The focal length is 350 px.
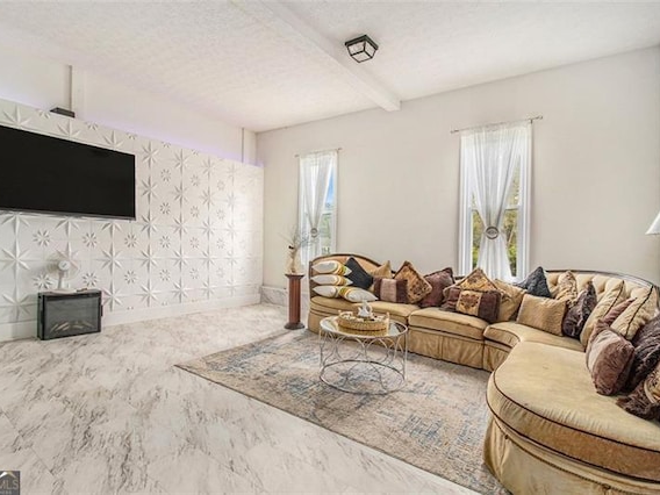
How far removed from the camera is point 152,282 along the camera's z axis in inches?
193

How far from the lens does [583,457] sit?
1.43 metres

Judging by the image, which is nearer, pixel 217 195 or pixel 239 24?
pixel 239 24

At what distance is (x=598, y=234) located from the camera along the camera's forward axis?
3.76 metres

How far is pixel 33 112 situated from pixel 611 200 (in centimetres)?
624

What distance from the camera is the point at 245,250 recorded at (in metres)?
6.24

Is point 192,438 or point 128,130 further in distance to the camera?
point 128,130

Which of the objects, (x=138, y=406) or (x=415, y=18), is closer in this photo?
(x=138, y=406)

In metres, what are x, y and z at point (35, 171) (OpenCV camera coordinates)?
(-3.21, -0.83, 3.73)

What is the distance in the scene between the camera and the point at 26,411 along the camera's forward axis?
2215 millimetres

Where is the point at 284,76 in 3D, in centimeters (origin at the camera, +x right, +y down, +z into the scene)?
(-57, -209, 427)

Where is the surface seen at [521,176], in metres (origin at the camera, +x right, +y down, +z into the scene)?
(2.19, -0.82, 4.12)

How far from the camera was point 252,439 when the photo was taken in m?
2.02

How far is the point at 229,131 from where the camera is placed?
6.11 m

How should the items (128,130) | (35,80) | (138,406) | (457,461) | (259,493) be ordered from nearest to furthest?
(259,493)
(457,461)
(138,406)
(35,80)
(128,130)

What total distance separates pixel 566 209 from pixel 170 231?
5.07 m

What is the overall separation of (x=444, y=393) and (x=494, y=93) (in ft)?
11.6

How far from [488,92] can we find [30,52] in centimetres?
531

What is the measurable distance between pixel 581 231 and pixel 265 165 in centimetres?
490

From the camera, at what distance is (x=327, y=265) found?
467 cm

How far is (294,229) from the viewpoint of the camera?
610 centimetres

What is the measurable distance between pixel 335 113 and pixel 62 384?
4762mm

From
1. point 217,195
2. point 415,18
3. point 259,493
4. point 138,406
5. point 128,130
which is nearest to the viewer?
point 259,493
